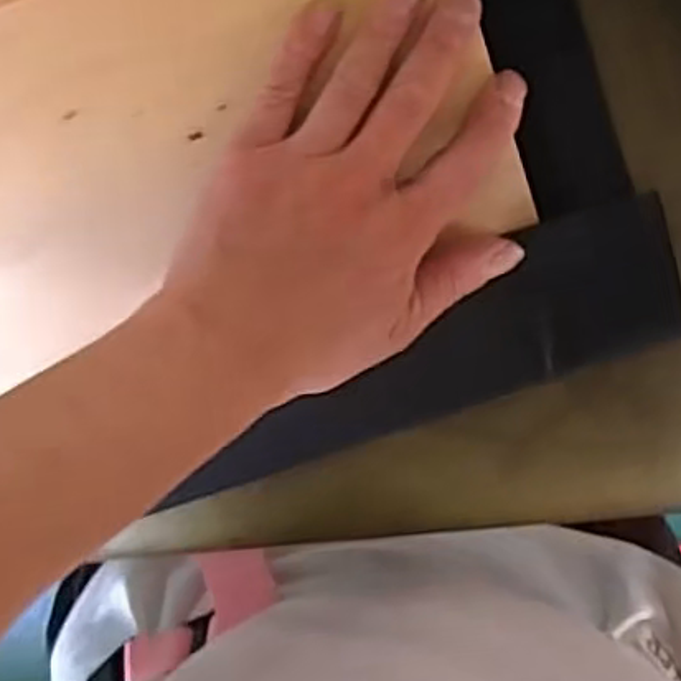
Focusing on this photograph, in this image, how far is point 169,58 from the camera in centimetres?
36.7

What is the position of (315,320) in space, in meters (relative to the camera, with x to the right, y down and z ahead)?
(-0.009, -0.008, 0.352)

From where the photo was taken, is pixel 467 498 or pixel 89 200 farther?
pixel 467 498

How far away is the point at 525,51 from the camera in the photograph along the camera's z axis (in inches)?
14.70

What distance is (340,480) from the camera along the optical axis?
432 mm

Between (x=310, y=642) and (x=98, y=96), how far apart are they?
237 millimetres

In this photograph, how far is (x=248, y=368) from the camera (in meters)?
0.340

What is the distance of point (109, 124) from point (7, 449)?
0.486 feet

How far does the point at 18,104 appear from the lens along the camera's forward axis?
366 millimetres

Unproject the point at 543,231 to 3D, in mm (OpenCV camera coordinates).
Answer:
(85, -46, 394)

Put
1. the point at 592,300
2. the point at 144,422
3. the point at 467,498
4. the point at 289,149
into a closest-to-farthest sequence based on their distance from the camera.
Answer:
the point at 144,422 < the point at 289,149 < the point at 592,300 < the point at 467,498

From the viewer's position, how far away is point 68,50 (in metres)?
0.363

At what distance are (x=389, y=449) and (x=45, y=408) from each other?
0.172 meters

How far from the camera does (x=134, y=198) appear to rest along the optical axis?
384 millimetres

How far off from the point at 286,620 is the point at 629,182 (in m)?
0.236

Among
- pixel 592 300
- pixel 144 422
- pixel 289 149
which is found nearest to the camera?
pixel 144 422

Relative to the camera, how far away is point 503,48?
372 mm

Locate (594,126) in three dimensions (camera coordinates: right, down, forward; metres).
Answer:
(0.104, -0.088, 0.383)

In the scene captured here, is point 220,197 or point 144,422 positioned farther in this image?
point 220,197

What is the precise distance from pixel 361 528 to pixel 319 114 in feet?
0.660

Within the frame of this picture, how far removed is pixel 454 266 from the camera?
0.378 meters

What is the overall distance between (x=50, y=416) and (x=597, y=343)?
0.228 metres
